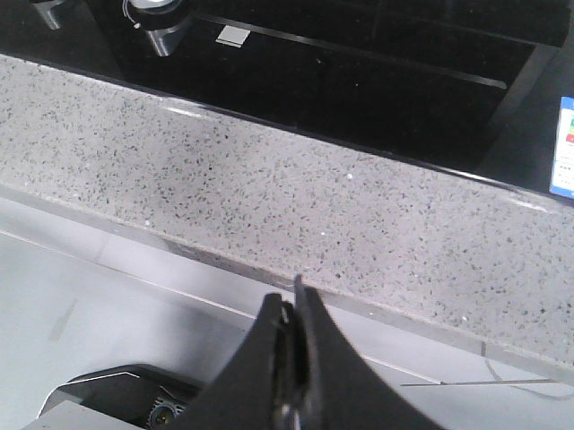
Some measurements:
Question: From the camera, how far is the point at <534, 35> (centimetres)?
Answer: 28.5

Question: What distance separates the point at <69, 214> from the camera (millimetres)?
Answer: 262

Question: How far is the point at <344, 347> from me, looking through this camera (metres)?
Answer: 0.082

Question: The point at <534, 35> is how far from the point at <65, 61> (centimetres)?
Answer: 30.6

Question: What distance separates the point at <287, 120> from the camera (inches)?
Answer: 10.6

